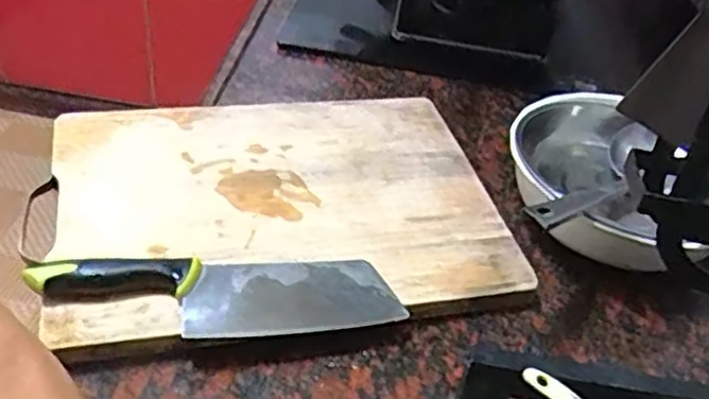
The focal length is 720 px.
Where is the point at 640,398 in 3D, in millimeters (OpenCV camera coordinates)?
(180, 125, 453)

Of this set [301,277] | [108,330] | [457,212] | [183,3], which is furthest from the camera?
[183,3]

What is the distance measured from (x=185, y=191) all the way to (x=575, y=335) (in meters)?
0.359

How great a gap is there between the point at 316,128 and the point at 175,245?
21.0cm

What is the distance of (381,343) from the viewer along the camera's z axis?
0.566 m

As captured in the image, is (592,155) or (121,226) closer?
(121,226)

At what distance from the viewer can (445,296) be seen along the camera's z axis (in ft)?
1.890

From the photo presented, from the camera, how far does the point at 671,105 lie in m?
0.347

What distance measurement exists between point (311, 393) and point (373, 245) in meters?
0.143

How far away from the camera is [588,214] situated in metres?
0.580

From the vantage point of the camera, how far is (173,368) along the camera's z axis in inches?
20.94

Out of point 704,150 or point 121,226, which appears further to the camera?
point 121,226

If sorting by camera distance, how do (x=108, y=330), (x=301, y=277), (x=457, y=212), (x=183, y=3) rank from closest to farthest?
1. (x=108, y=330)
2. (x=301, y=277)
3. (x=457, y=212)
4. (x=183, y=3)

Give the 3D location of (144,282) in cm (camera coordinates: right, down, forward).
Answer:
(-15.9, 6.3, 54.5)

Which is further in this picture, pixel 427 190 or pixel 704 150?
pixel 427 190

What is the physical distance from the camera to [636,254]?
23.46 inches

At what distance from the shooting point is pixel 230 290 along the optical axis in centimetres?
55.0

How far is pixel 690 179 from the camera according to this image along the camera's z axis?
0.373m

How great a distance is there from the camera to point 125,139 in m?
0.688

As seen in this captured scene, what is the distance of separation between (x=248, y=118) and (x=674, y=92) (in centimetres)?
47.6

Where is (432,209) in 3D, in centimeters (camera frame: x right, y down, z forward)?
(7.2, 0.9, 65.9)

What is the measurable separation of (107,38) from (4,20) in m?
0.261

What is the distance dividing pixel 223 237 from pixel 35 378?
323 millimetres
